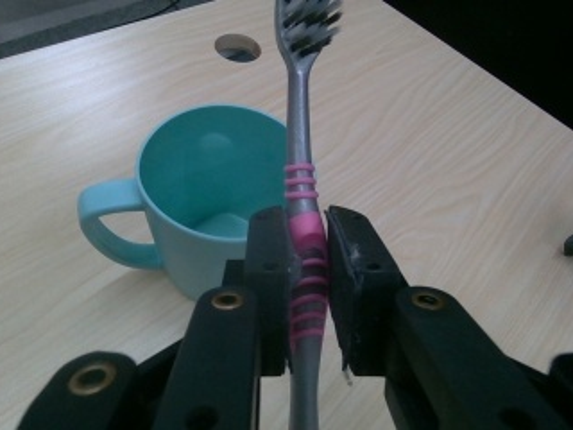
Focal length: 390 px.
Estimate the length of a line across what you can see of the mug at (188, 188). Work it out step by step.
True span ≈ 11.3 cm
Edge pixels: (131, 266), (248, 109)
Span in the image = √((248 − 131)² + (266 − 109)²) = 196 px
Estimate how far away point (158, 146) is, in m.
0.202
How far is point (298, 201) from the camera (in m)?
0.107
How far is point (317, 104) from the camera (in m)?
0.384
